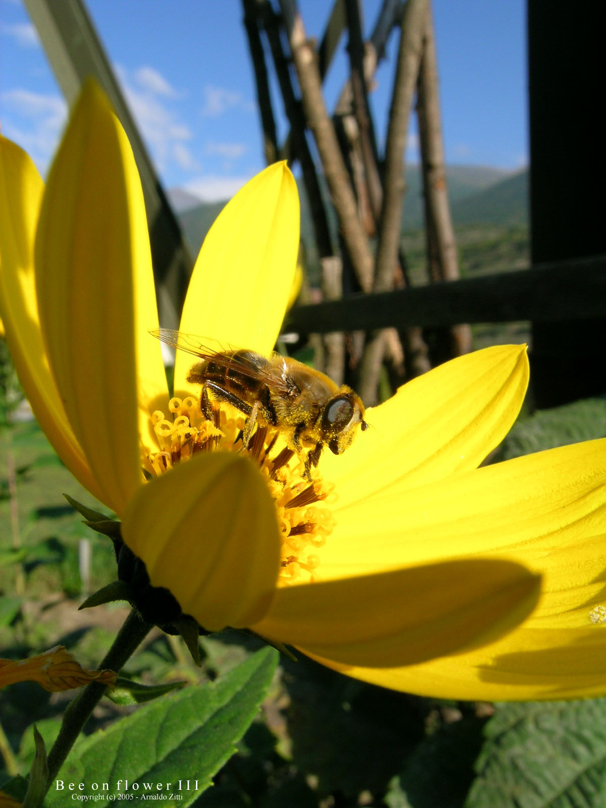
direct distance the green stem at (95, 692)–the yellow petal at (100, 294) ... 0.027 m
